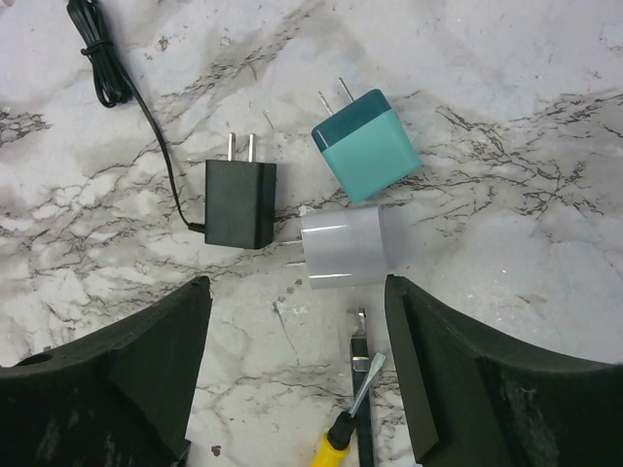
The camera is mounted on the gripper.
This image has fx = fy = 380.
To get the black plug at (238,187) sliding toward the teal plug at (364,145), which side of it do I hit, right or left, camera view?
Left
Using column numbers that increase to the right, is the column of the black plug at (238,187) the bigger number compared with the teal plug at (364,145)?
No
